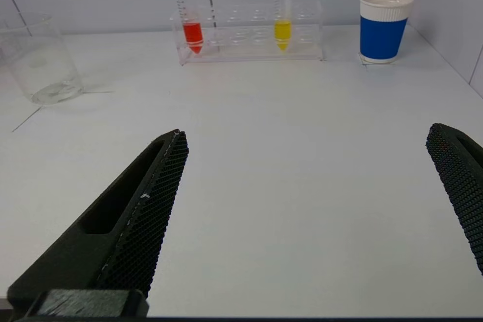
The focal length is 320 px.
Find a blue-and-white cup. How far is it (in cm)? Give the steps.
Pixel: (385, 5)
Edge pixels: (360, 27), (404, 27)
Size in pixels = 404 - 360 = 44 px
Actual size ≈ 6.4 cm
Depth = focal length · actual size / size in pixels = 320 · 6.4 / 44 = 46.5 cm
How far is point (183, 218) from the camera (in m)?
0.28
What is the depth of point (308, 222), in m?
0.27
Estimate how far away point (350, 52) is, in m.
0.55
